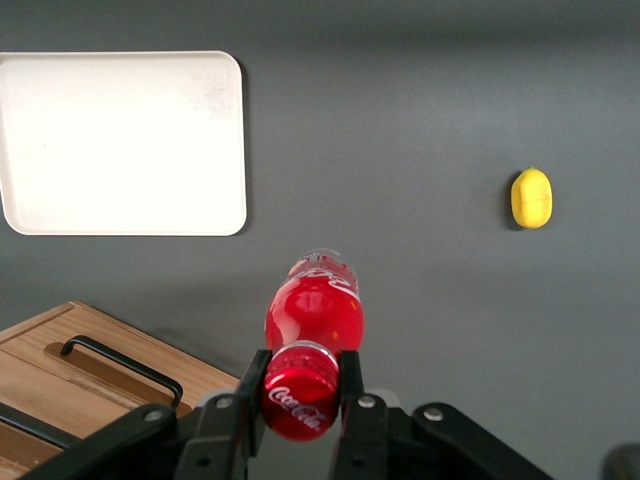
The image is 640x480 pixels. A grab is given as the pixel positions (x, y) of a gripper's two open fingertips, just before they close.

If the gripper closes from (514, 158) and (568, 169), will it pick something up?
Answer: No

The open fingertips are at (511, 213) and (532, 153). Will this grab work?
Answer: No

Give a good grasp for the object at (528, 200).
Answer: [[497, 202], [557, 199]]

